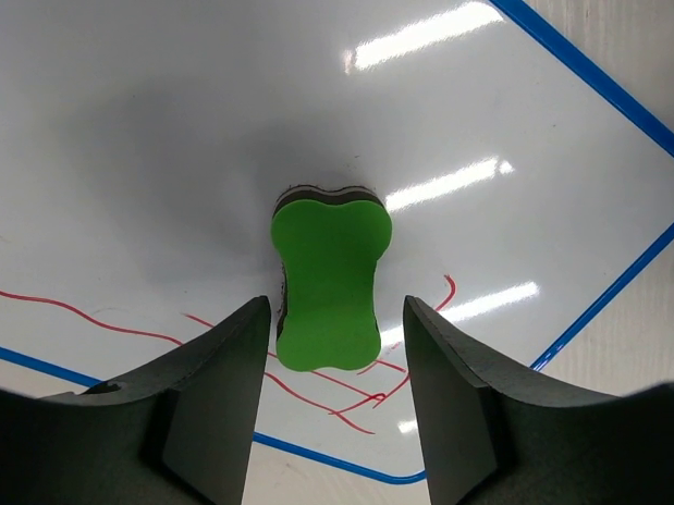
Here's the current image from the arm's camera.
Camera-to-surface at [562, 371] range? No need to be exact. Tell me briefly.
Answer:
It's about 0.20 metres away.
Locate a whiteboard and estimate the distance from the camera (metres).
Answer:
[152, 142], 0.14 metres
Give a pixel on a green bone-shaped eraser, and its distance along the optical axis in metres.
Answer:
[329, 282], 0.15 metres
